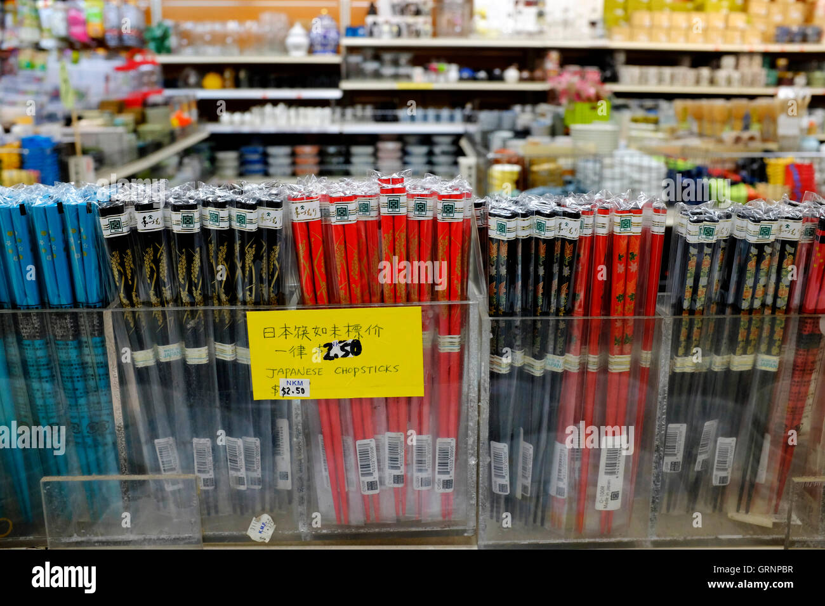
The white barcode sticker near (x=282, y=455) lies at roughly 75 cm from the camera.
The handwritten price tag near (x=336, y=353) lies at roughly 73 cm from the camera.
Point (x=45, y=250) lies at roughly 72 cm from the camera.
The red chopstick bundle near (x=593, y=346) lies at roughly 73 cm from the camera.
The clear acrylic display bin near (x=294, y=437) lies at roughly 74 cm from the camera.
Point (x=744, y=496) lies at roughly 75 cm from the camera.
